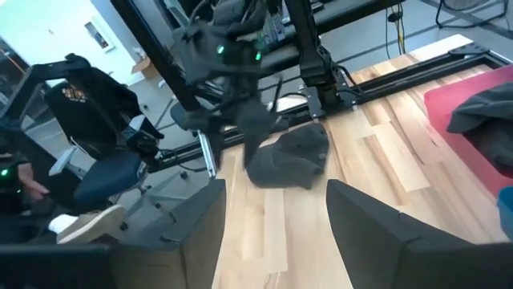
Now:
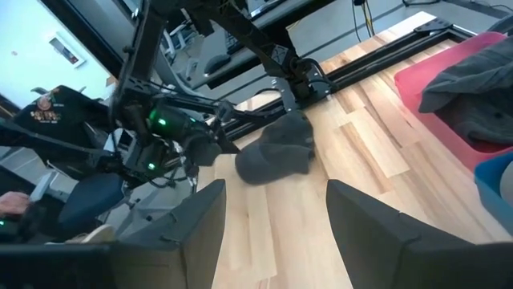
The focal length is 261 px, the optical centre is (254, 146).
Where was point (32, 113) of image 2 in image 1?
[63, 90]
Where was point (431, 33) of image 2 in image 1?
[466, 56]
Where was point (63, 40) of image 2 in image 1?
[97, 25]
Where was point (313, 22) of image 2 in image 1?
[342, 33]
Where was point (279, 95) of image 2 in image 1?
[305, 100]
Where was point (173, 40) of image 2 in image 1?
hidden
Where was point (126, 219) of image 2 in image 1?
[136, 203]
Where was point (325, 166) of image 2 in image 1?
[344, 174]
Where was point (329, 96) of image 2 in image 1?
[354, 107]
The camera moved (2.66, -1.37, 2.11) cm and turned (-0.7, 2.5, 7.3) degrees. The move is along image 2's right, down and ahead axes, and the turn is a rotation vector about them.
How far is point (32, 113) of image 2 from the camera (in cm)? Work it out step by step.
Match in image 1: (63, 90)
Lens distortion: small
Without the rotation = (63, 90) rotated by (0.7, -2.5, -7.3) degrees = (38, 111)
Shift in x = 38 - 32 = 6 px, too small to triangulate
Depth by eye ≈ 159.5 cm
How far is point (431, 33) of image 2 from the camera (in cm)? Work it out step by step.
Match in image 1: (466, 56)
Lens distortion: small
Without the rotation = (466, 56) rotated by (0.7, -2.5, -7.3) degrees = (436, 31)
Shift in x = 436 - 431 = 5 px, too small to triangulate
Depth by eye ≈ 63.3 cm
